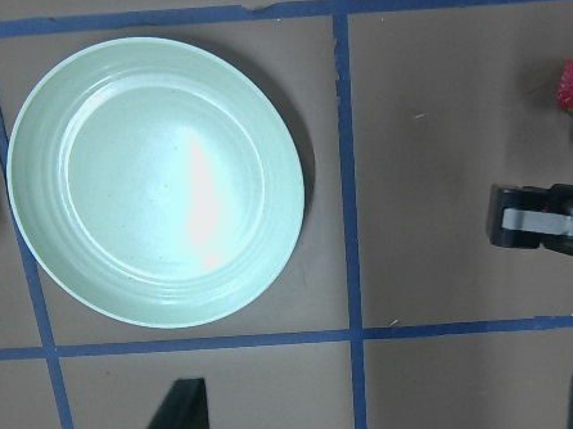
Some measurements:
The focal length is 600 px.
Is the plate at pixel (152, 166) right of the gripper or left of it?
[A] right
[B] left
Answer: [B]
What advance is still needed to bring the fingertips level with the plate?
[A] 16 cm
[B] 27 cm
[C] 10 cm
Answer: [B]
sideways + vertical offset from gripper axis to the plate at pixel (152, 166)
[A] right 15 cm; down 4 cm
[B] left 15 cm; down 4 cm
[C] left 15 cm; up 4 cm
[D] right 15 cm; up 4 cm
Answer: [C]
